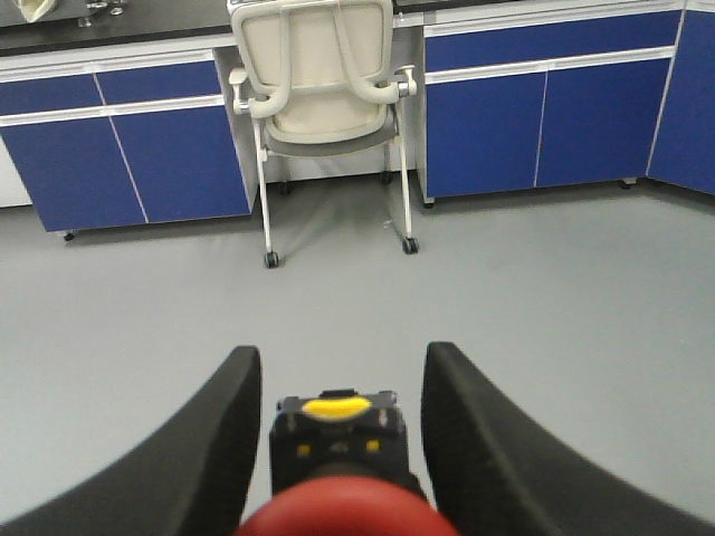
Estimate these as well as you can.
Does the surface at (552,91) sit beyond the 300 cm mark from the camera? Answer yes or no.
No.
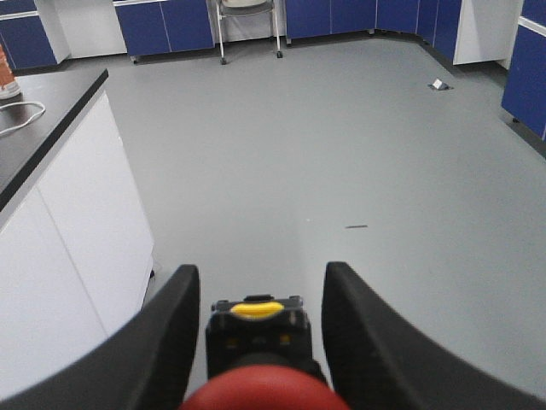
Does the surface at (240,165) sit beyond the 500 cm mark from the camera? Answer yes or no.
No.
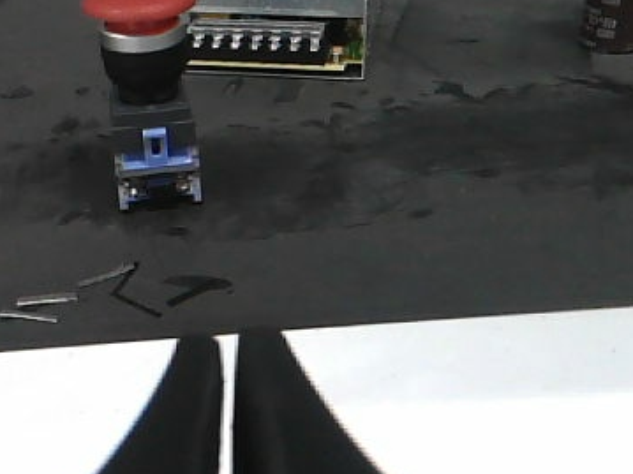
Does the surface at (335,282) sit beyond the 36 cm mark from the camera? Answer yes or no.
No.
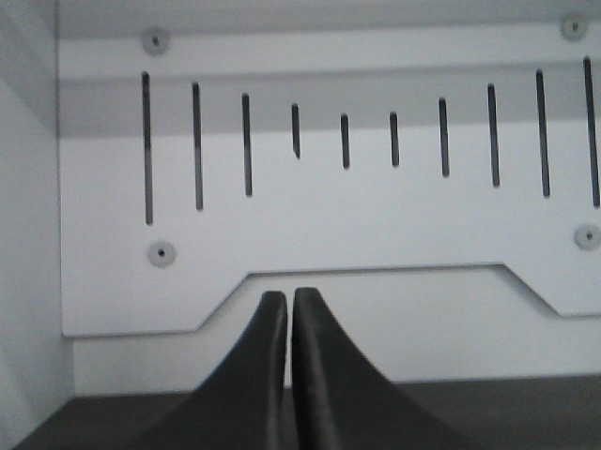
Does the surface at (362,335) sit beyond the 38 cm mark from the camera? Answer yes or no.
Yes.
